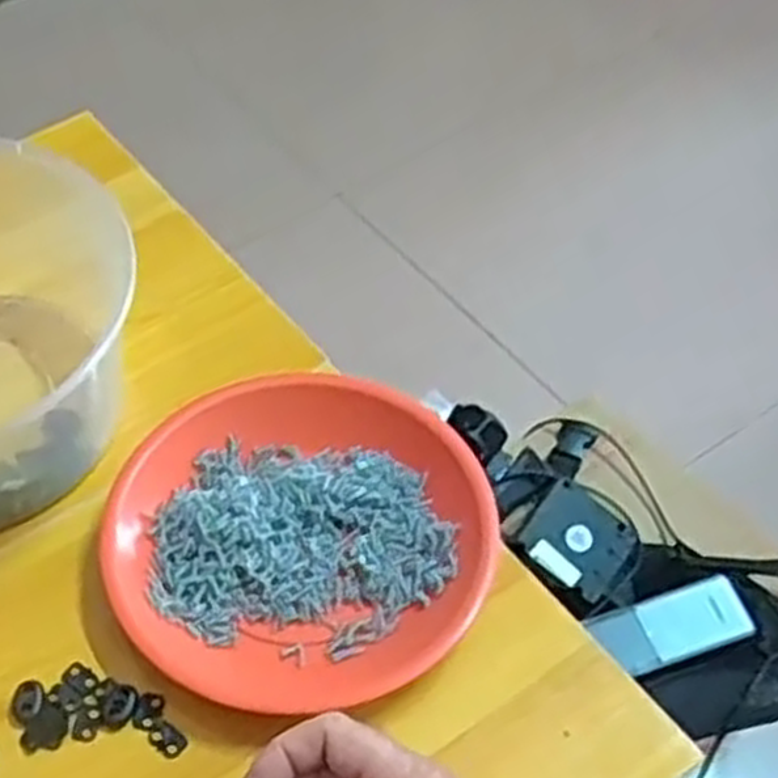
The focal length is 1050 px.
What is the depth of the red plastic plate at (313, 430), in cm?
53.6
